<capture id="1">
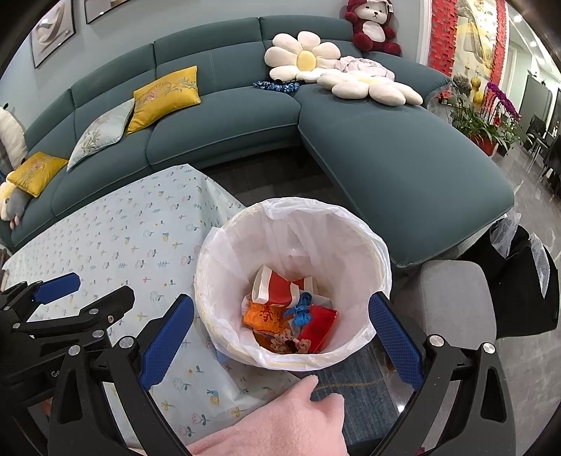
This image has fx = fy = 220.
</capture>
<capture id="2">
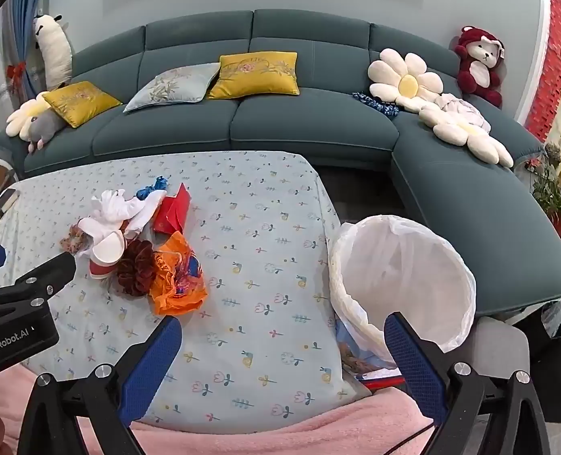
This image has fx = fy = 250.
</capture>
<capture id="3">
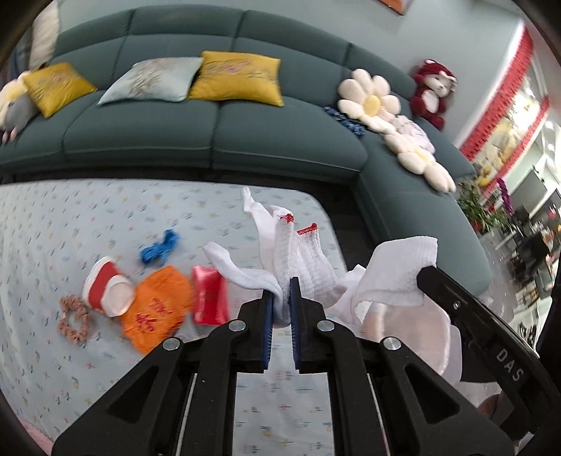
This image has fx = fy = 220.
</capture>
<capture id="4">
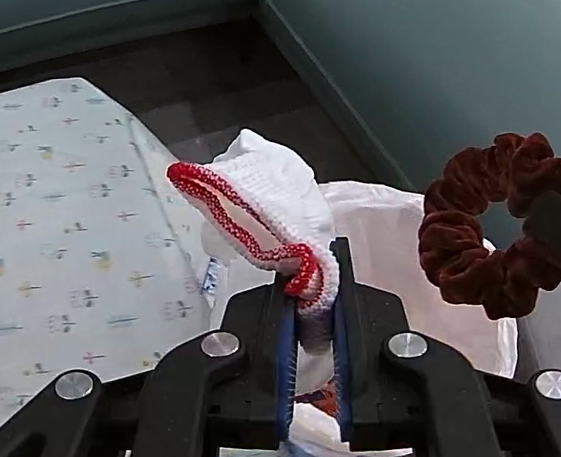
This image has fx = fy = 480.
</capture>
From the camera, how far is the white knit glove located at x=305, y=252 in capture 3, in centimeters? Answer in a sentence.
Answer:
The white knit glove located at x=305, y=252 in capture 3 lies at roughly 13.9 cm from the camera.
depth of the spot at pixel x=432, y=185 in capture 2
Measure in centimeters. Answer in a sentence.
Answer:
The picture puts the spot at pixel x=432, y=185 in capture 2 at a depth of 69.3 cm.
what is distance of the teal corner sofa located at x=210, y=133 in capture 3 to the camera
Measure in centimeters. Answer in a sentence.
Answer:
The distance between the camera and the teal corner sofa located at x=210, y=133 in capture 3 comes out to 72.2 cm.
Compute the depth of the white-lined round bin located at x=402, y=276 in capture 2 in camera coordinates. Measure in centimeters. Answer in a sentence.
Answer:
Seen from the camera, the white-lined round bin located at x=402, y=276 in capture 2 lies at a depth of 46.2 cm.
